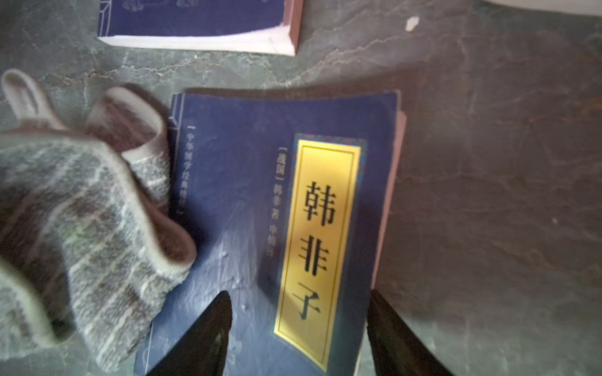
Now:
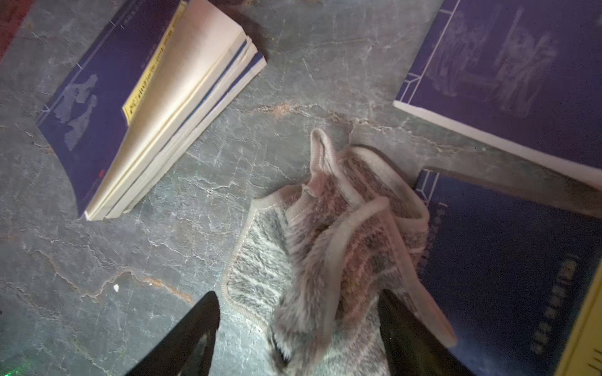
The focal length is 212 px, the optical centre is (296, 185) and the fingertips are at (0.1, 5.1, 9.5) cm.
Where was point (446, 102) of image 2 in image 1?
[139, 19]
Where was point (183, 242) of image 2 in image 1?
out of view
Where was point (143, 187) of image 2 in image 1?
out of view
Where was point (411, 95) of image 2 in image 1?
[108, 25]
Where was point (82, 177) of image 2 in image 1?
out of view
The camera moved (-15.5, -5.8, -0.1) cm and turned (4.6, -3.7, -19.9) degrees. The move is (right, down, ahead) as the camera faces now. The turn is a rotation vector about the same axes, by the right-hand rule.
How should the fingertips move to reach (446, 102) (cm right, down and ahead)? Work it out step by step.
In image 1: (139, 19)
Lens distortion: small
With the camera's turn undone = (139, 19) rotated by (-4.6, 3.7, 19.9) degrees = (224, 13)
Shift in x = 224 - 446 = -222 px
Pixels from centre = 224 - 296 = -72 px
Depth = (focal length × move right - pixels from centre × move ahead) / shift = (212 × (-15.5) - (-72) × (-0.1)) / (-222) = (-3286 - 7.2) / (-222) = -3293.2 / (-222) = 14.8 cm
Right of the camera ≈ 10.4 cm
Down from the camera ≈ -5.4 cm
Offset = (right, down, depth) - fingertips = (10.4, -5.4, 14.8) - (0.1, 5.1, 9.5) = (10.3, -10.5, 5.3) cm
Between the fingers? no
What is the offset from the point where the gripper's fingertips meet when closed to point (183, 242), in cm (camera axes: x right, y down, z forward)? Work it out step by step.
In image 1: out of view, so can't triangulate
Depth by eye ≈ 18.7 cm
Right of the camera ≈ -10.0 cm
Down from the camera ≈ 4.7 cm
Offset = (right, down, depth) - fingertips = (-10.0, 4.7, 18.7) - (0.1, 5.1, 9.5) = (-10.1, -0.4, 9.2) cm
Between the fingers? no
